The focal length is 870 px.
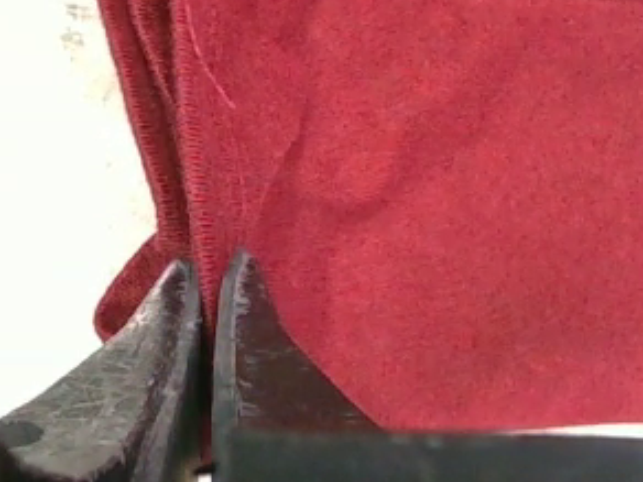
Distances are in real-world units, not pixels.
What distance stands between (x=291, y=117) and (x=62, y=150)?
5.6cm

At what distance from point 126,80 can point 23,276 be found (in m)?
0.059

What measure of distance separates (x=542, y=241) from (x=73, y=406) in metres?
0.141

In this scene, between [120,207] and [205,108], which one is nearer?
[205,108]

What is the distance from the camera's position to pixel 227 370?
0.095 m

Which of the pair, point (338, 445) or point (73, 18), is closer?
point (338, 445)

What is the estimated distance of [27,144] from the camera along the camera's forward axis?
19.9cm

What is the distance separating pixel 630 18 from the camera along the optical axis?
7.69 inches

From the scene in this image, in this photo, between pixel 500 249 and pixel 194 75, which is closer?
pixel 194 75

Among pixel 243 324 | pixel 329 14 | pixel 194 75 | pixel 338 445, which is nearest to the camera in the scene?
pixel 338 445

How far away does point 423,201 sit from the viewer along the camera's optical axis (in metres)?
0.200

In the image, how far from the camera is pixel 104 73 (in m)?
0.196

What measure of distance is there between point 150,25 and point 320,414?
4.60 inches

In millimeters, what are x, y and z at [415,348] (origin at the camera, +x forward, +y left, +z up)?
(204, -21, -24)

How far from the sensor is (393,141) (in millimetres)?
194

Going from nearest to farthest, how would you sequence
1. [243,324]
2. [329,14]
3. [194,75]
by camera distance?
[243,324]
[194,75]
[329,14]

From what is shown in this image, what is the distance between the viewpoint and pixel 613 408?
0.687 feet

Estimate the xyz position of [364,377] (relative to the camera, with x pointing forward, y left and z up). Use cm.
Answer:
(20.5, -0.9, -3.1)

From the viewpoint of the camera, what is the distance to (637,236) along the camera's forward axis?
204 mm

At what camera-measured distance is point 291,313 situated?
200 mm

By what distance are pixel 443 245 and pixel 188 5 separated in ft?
0.259

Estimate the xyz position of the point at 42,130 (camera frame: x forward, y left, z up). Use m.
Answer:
(0.198, 0.066, 0.026)
